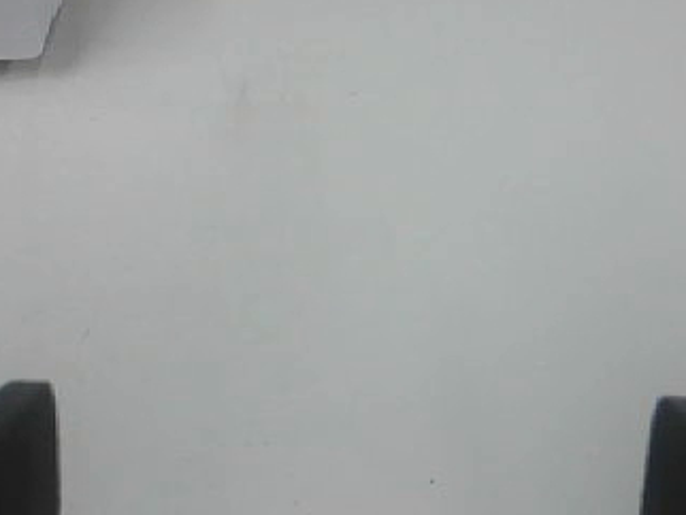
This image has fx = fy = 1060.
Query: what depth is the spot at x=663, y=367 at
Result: Seen from the camera, the spot at x=663, y=367 lies at a depth of 16in.
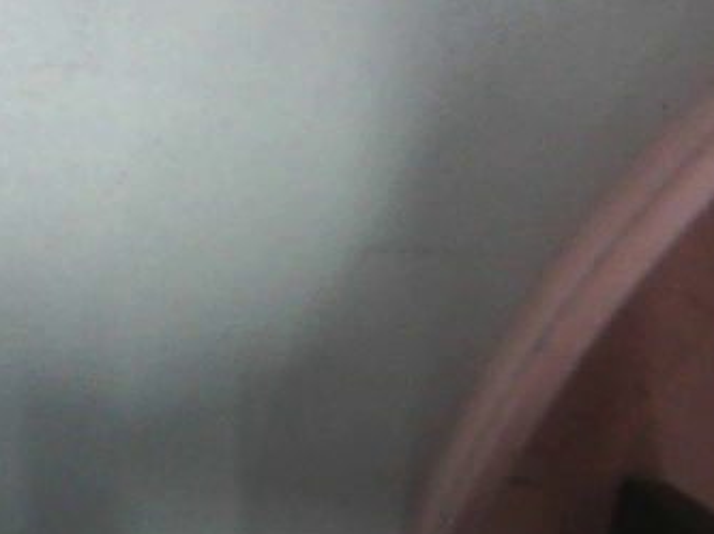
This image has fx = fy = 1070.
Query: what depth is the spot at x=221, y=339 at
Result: Seen from the camera, the spot at x=221, y=339 lies at a depth of 4in.
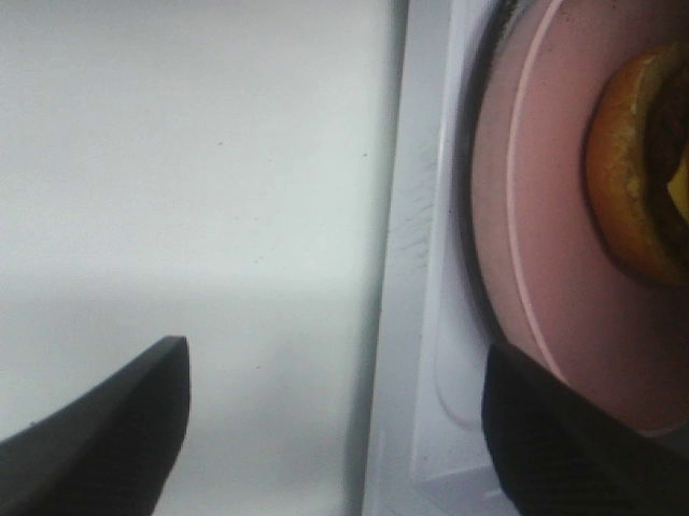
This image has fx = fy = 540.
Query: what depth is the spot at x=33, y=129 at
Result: Seen from the camera, the spot at x=33, y=129 lies at a depth of 7in.
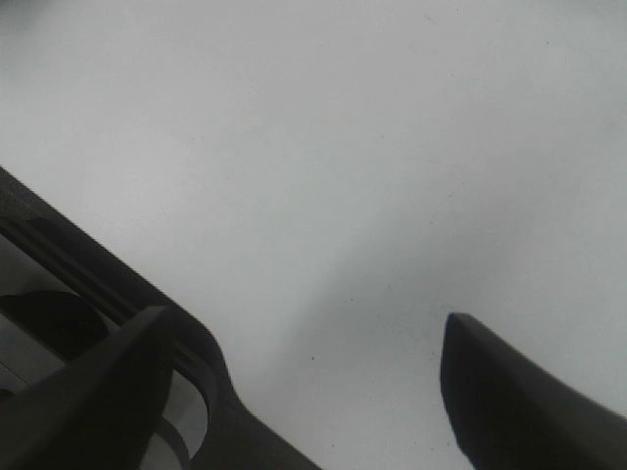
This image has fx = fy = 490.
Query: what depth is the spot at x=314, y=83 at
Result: Seen from the camera, the spot at x=314, y=83 lies at a depth of 13in.
